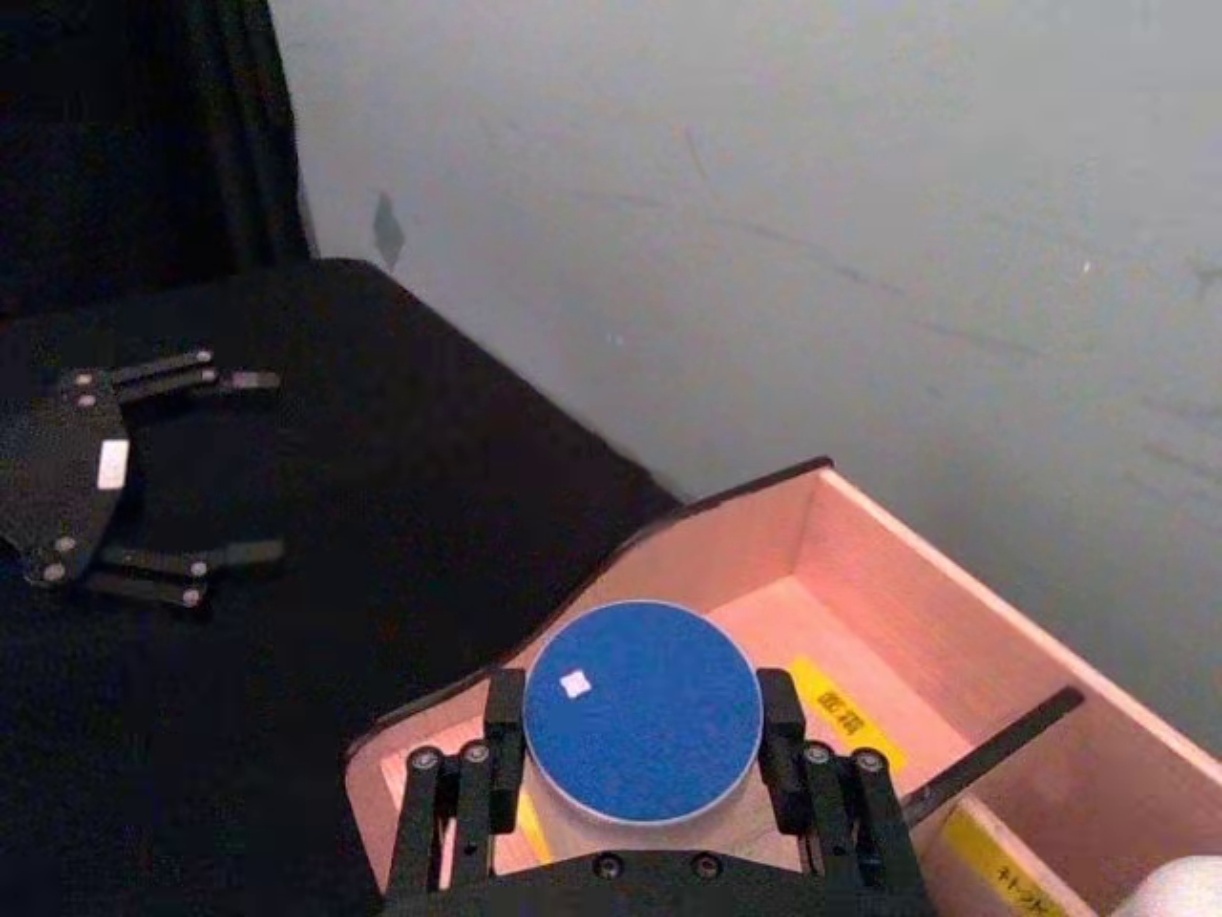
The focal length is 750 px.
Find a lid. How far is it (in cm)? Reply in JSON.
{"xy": [644, 709], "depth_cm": 14.5}
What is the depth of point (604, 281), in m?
0.465
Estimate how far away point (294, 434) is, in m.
0.514
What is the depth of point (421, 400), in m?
0.557
